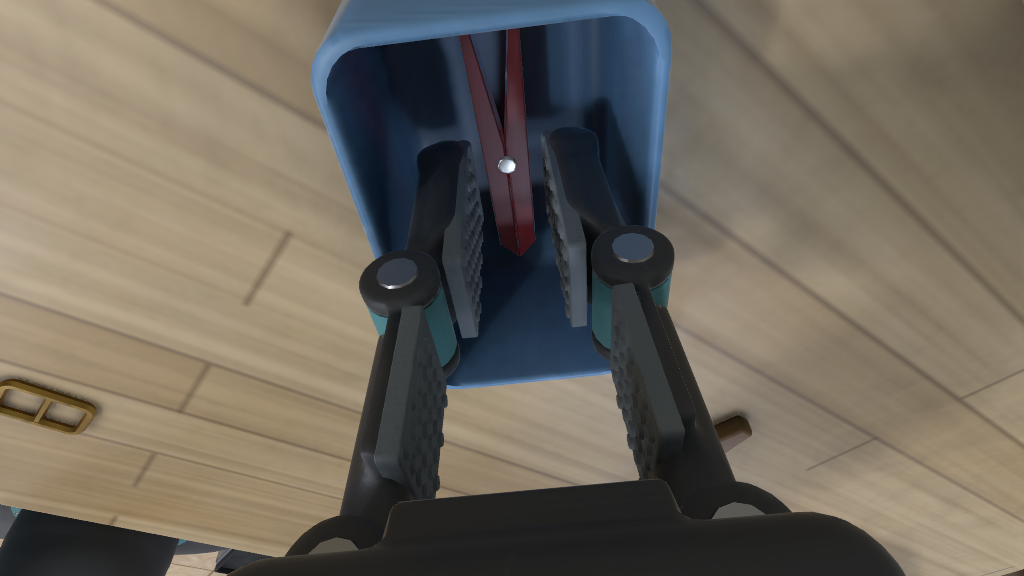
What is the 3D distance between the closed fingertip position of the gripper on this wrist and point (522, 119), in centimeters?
2.6

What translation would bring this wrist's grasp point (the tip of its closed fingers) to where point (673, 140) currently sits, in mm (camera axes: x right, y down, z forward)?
(47, -25, 30)

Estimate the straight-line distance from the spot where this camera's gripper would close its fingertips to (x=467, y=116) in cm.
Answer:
3.6

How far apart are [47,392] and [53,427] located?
26mm

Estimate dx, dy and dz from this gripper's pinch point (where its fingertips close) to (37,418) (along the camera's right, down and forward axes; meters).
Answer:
(-0.205, 0.075, 0.108)

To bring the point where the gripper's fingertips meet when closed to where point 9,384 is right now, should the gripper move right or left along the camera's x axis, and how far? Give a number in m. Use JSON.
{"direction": "left", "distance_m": 0.202}

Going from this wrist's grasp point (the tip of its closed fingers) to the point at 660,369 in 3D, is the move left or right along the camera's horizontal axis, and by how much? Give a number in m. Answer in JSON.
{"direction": "right", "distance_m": 0.022}

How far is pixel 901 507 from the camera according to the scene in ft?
1.183

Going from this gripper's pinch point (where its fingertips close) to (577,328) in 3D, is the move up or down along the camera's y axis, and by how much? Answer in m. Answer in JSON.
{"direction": "down", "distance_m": 0.031}

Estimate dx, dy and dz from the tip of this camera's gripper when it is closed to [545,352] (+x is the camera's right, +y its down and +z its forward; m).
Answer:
(0.009, 0.037, 0.028)

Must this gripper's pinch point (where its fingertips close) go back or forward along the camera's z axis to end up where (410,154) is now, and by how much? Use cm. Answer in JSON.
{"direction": "forward", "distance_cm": 2.3}

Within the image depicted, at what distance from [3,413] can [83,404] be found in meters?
0.034

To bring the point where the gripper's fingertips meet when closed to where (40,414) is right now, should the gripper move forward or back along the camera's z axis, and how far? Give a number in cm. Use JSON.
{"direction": "forward", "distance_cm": 10.6}

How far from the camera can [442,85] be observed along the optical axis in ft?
0.483

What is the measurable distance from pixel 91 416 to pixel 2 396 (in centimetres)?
3.2

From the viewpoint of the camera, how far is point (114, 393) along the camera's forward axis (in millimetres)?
239

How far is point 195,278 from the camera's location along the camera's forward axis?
195 millimetres

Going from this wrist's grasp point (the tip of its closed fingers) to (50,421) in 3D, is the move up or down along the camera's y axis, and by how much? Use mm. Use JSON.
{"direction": "down", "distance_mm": 78}

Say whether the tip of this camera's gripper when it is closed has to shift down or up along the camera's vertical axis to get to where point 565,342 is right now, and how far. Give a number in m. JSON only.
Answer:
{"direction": "down", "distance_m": 0.035}

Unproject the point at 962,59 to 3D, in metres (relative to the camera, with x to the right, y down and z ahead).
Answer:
(0.122, -0.062, 0.152)
